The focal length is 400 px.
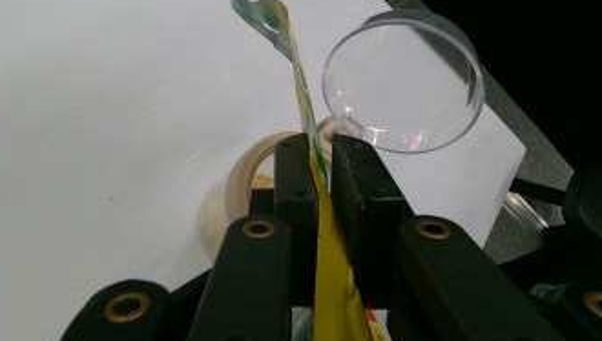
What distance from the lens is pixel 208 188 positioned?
295mm

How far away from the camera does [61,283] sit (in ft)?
0.777

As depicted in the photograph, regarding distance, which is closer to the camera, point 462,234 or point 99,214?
point 462,234

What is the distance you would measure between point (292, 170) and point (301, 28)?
1.026ft

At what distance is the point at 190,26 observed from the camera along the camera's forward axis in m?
0.326

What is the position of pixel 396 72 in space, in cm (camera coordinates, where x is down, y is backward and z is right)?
(-5.1, -20.5, 4.9)

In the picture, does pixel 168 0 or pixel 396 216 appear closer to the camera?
pixel 396 216

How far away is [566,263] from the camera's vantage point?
0.446 meters

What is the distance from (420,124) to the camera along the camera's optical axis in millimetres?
217

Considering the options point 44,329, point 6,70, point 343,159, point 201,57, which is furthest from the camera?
point 201,57

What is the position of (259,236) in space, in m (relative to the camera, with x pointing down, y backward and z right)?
(0.012, -0.074, -0.008)

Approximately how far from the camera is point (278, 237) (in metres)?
0.073

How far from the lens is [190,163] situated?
0.294 meters

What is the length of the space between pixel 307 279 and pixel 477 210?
1.220ft

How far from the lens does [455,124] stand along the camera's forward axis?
0.679ft

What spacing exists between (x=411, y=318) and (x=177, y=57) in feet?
0.959

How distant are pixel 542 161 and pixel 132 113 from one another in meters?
1.681

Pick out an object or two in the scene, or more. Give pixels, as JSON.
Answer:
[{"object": "yellow film", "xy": [338, 309]}, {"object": "clear plastic cup", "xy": [402, 81]}]
